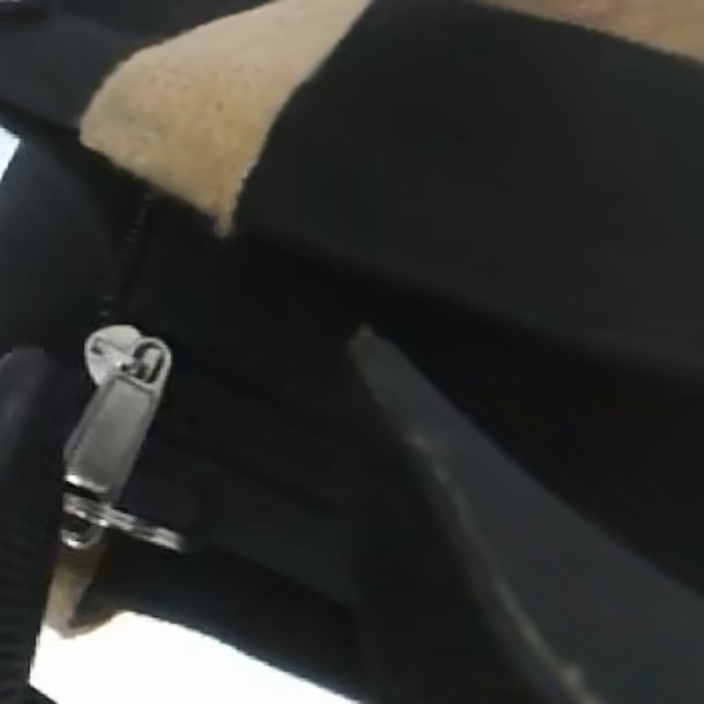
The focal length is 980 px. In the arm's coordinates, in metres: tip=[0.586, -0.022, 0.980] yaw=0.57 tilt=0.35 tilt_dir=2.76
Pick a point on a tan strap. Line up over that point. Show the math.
Tan strap: at (185, 115)
Where the gripper would land: (220, 388)
Error right in the picture: about -0.006 m
Error up in the picture: about 0.037 m
Picture right, in the arm's axes = (cos(yaw), sin(yaw)) = (cos(0.57), sin(0.57)) = (0.842, 0.540)
Picture up, in the arm's axes = (-sin(yaw), cos(yaw)) = (-0.540, 0.842)
Move = error right * picture right + error up * picture up = -0.006 * (0.842, 0.540) + 0.037 * (-0.540, 0.842) = (-0.025, 0.028) m
Goal = tip + move = (0.586, -0.022) + (-0.025, 0.028) = (0.561, 0.006) m
Length of the move = sqrt((-0.025)^2 + 0.028^2) = 0.038 m
Already lined up (within 0.02 m)? 0.038 >= 0.02, so no
